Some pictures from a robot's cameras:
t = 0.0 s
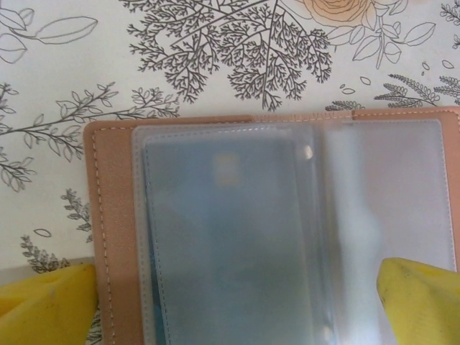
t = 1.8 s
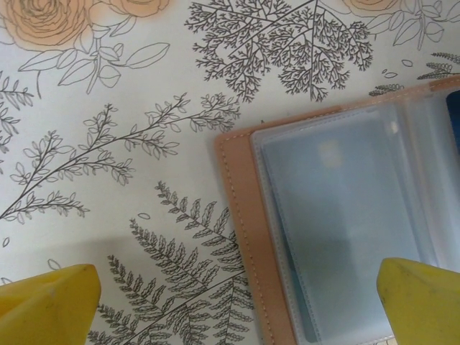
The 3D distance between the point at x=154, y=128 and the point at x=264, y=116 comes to 5 cm.
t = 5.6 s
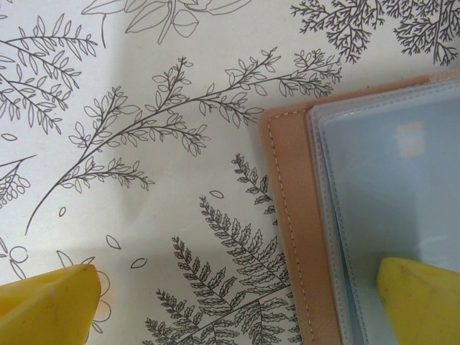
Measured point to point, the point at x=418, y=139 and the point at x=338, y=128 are 3 cm apart.
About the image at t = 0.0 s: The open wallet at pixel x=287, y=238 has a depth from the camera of 11 cm.
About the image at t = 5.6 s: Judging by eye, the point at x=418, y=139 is 9 cm from the camera.
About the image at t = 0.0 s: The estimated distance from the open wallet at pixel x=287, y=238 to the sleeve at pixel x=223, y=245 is 3 cm.
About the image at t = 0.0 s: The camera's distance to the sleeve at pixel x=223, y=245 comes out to 10 cm.
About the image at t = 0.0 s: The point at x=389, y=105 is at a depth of 13 cm.
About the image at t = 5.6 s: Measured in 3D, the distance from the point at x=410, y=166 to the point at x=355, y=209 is 2 cm.
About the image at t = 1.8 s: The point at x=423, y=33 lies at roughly 13 cm from the camera.
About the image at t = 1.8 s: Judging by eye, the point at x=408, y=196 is 13 cm from the camera.
